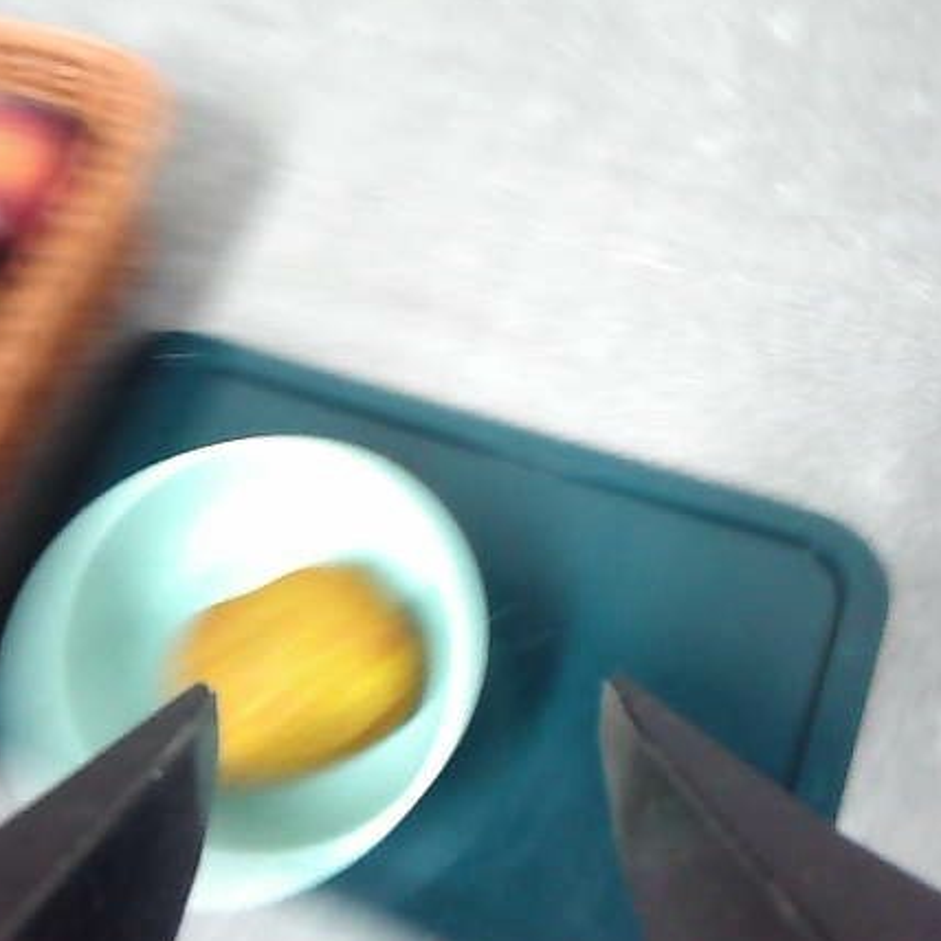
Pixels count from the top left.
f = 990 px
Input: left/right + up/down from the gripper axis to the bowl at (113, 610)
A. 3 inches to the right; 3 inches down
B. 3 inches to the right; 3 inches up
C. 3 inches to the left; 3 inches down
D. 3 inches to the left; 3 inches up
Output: C
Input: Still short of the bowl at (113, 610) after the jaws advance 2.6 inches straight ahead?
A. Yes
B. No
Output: A
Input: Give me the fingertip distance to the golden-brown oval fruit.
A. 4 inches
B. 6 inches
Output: B
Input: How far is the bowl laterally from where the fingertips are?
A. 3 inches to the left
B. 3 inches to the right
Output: A
